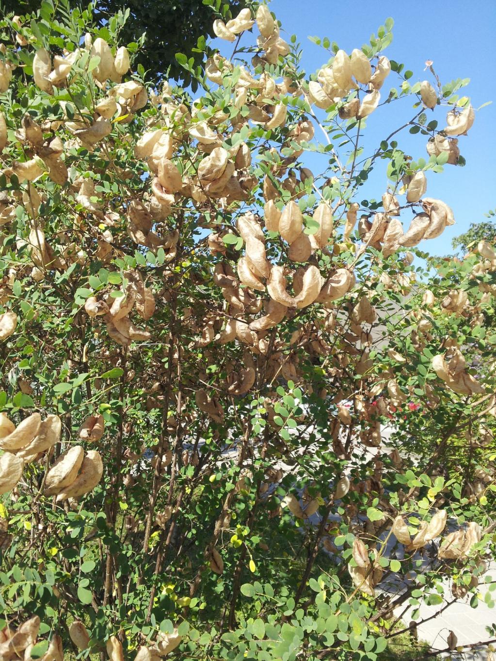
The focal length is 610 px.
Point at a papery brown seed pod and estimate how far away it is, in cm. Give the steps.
Location: (64, 470)
Edges: (46, 494), (82, 446)
Apparent size = √((82 − 46)² + (494 − 446)²) = 60 px
Actual size ≈ 5.7 cm
Distance from the camera = focal length × actual size / apparent size = 610 × 5.7 / 60 = 58.0 cm
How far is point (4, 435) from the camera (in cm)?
55.3
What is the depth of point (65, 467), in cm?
58.2
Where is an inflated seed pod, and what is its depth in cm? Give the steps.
Location: (85, 477)
Edges: (57, 501), (101, 456)
Apparent size = √((101 − 57)² + (501 − 456)²) = 63 px
Actual size ≈ 6.2 cm
Distance from the camera = focal length × actual size / apparent size = 610 × 6.2 / 63 = 60.0 cm
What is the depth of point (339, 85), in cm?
77.8
